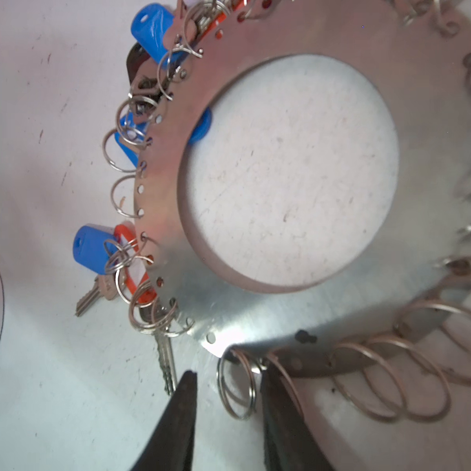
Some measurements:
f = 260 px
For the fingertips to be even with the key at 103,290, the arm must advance 6 cm.
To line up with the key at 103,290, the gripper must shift left.
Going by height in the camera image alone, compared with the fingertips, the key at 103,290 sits higher.
